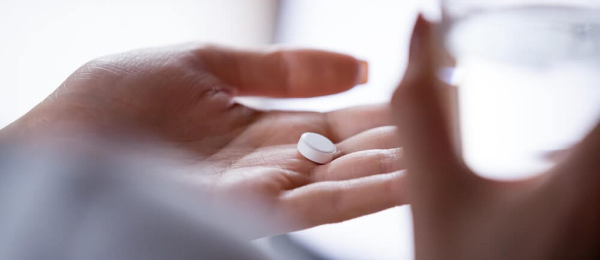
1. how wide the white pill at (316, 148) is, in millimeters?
Roughly 13 mm.
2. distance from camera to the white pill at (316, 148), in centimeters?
22.0 cm.
